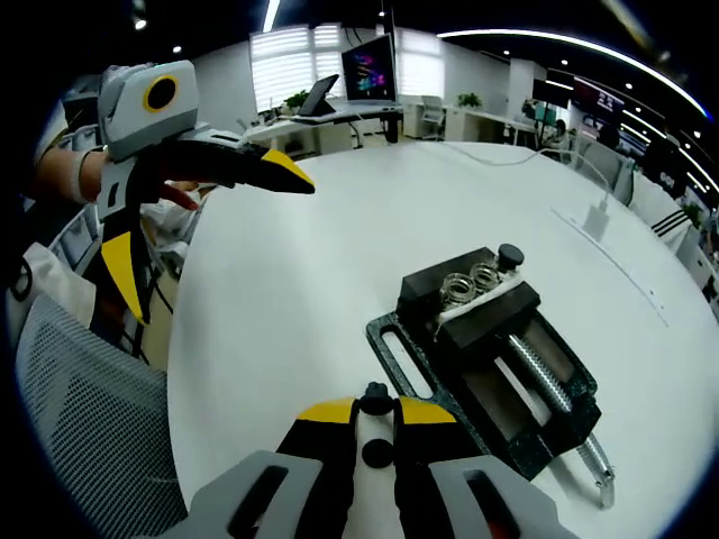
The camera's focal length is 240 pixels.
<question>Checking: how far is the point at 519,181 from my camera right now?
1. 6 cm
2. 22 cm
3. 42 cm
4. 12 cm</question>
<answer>3.</answer>
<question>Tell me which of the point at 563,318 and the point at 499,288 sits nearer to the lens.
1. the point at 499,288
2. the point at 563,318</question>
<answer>1.</answer>
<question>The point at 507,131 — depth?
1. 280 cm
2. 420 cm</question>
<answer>1.</answer>
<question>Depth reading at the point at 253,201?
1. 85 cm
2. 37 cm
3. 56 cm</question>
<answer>2.</answer>
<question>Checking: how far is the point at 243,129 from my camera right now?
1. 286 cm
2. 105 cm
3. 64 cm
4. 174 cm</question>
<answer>1.</answer>
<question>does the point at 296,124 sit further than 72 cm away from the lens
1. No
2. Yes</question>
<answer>2.</answer>
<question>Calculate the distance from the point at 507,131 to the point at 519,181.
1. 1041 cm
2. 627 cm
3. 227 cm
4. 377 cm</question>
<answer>4.</answer>
